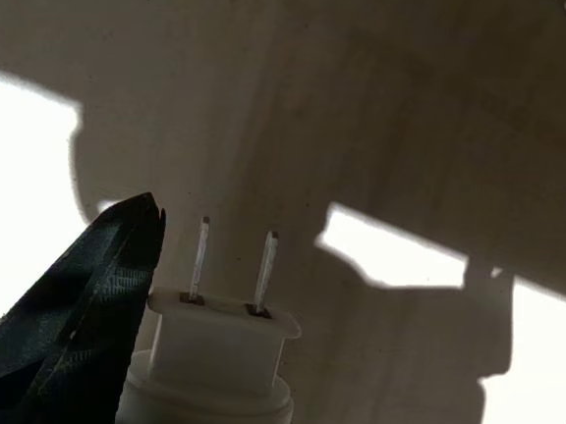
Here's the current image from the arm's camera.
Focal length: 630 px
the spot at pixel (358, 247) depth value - 20 cm
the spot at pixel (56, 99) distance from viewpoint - 18 cm
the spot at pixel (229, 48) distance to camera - 19 cm
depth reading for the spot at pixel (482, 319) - 20 cm
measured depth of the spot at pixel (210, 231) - 19 cm
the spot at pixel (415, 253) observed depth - 20 cm
